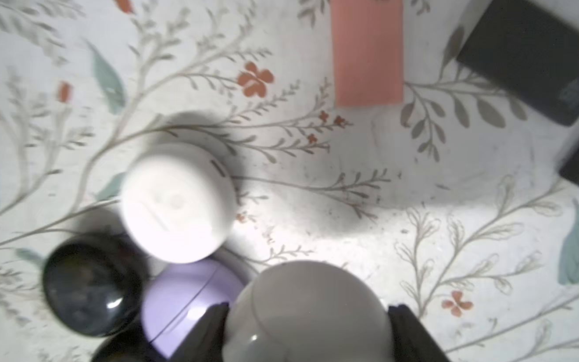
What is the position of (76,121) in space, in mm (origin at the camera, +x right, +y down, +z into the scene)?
(-100, -27, 147)

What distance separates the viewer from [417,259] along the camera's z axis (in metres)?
0.130

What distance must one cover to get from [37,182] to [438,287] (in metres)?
0.203

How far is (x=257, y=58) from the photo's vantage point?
0.390ft

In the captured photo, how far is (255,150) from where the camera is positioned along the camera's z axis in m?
0.131

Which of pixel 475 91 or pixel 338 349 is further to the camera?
pixel 475 91

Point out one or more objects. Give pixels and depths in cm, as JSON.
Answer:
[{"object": "white rounded earphone case", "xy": [305, 344], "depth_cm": 7.8}]

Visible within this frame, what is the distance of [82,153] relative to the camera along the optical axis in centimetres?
15.1

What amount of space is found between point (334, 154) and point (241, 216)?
5.2 centimetres

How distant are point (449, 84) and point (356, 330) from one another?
0.087 m

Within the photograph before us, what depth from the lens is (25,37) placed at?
0.456ft

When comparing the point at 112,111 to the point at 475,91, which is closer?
the point at 475,91

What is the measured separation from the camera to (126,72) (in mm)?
133

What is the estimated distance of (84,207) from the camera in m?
0.160

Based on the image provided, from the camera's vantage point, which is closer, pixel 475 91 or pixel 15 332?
pixel 475 91

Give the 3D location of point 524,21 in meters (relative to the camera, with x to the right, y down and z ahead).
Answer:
(0.078, -0.049, 0.088)

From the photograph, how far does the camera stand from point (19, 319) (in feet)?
0.641
